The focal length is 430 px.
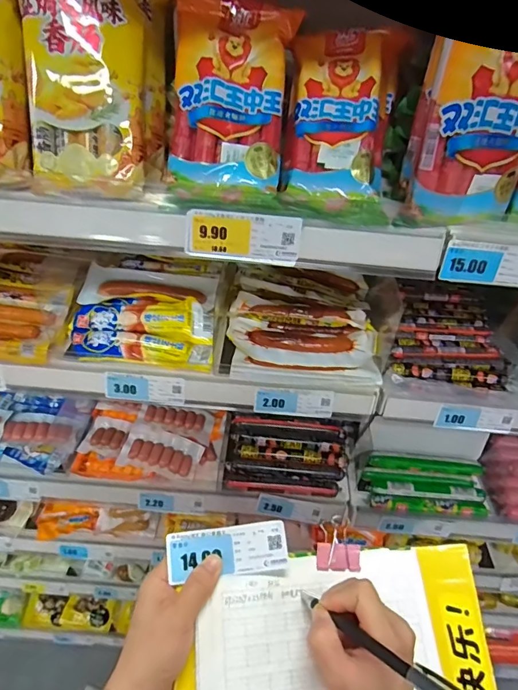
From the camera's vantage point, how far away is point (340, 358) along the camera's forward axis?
21.90 inches

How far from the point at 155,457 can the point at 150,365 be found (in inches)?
7.19

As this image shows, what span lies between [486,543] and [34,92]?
3.351 feet

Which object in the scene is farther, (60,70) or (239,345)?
(239,345)

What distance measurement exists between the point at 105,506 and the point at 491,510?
2.219 feet

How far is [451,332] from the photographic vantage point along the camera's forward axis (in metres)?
0.61

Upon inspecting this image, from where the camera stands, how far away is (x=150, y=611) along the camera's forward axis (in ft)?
1.08

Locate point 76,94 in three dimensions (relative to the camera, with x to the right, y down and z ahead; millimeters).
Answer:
(-151, -207, 359)

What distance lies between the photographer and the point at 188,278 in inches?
26.34

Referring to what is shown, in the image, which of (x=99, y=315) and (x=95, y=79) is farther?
(x=99, y=315)

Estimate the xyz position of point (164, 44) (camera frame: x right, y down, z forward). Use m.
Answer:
(-0.092, -0.291, 0.420)

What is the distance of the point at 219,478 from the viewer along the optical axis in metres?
0.65

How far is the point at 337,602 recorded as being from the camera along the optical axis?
1.058 ft

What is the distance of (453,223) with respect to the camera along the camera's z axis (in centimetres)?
40.3

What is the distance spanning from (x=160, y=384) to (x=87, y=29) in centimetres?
36.5

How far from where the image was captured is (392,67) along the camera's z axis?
418 mm

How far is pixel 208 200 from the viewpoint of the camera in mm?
389

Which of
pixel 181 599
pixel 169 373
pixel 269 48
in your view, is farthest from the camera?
pixel 169 373

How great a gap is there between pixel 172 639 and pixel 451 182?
0.43m

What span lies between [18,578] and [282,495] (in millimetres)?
718

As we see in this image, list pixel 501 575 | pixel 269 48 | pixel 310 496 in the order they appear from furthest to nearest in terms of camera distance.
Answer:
pixel 501 575
pixel 310 496
pixel 269 48

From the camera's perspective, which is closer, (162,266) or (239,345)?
(239,345)

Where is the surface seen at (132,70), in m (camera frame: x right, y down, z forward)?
(-0.108, -0.233, 0.368)
